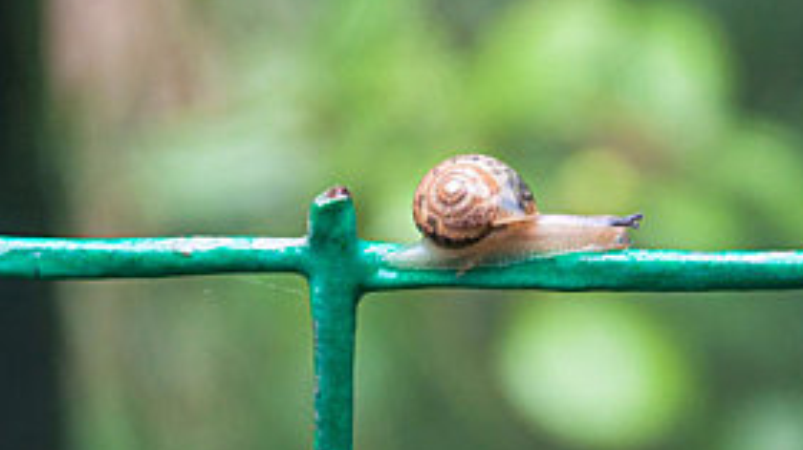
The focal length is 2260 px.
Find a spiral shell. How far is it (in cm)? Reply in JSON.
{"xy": [471, 199], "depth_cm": 18.8}
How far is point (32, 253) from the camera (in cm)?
17.0
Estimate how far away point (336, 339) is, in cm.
16.9
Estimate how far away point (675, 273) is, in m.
0.17
